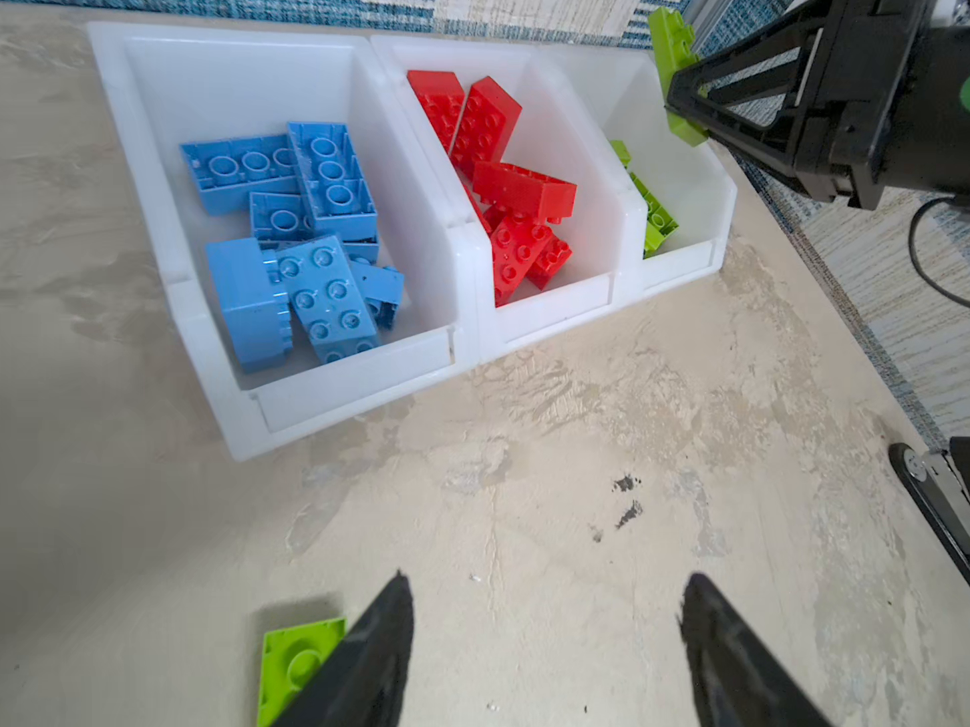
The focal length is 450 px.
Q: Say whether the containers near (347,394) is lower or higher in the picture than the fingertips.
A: higher
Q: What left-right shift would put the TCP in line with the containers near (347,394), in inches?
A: left by 3.6 inches
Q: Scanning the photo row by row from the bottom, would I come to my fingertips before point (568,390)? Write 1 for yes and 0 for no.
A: 1
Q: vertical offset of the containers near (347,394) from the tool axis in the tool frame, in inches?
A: down by 1.2 inches
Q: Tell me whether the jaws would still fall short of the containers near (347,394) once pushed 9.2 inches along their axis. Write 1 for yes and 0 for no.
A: 0
